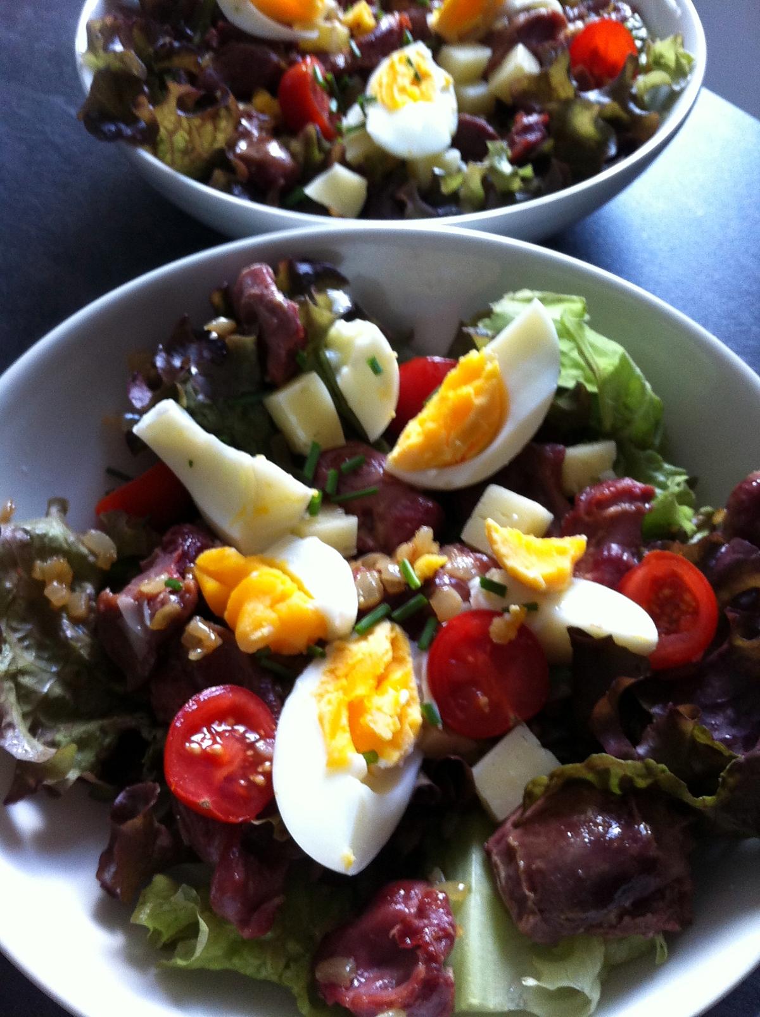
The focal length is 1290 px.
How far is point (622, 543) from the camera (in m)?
0.289
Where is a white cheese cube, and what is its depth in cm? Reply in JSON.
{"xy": [511, 771], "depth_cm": 26.5}
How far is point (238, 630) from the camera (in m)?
0.273
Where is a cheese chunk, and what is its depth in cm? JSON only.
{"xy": [503, 516], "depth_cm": 29.4}
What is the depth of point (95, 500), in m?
0.308
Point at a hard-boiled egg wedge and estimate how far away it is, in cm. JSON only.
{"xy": [348, 747], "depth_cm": 26.3}
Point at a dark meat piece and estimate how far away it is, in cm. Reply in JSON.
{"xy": [593, 866], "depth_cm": 24.4}
